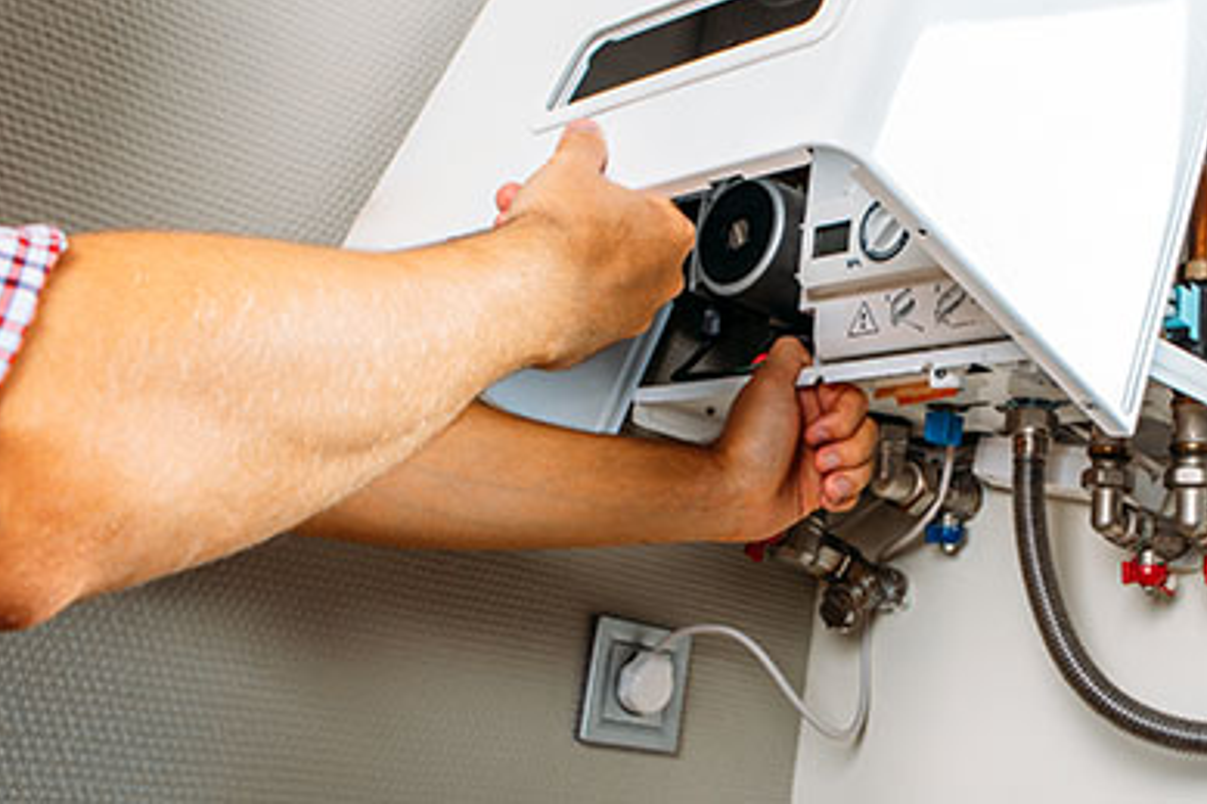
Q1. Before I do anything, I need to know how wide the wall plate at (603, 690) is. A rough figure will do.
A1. 0.09 meters

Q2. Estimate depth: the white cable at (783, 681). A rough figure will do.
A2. Approximately 1.14 meters.

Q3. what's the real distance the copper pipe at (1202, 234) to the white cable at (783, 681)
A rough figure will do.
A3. Roughly 0.41 meters.

